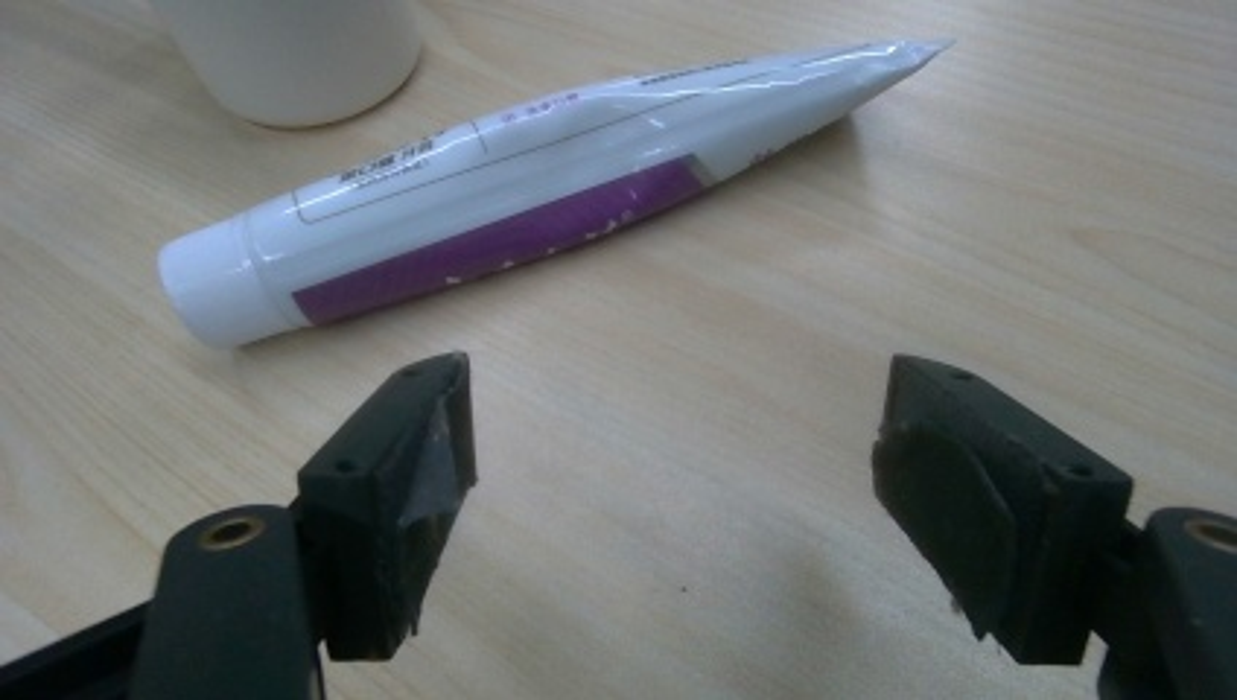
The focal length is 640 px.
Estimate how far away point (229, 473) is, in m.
0.140
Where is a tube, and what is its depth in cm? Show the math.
Location: (520, 182)
Opposite edges: (169, 294), (935, 55)
Size in pixels = √((935 - 169)² + (294 - 55)²) = 802 px
Real size ≈ 19.2 cm
Depth = focal length × real size / size in pixels = 640 × 19.2 / 802 = 15.3 cm
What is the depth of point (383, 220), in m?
0.143
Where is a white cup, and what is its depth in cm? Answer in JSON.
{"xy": [299, 62], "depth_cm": 17.9}
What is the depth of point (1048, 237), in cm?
16.6
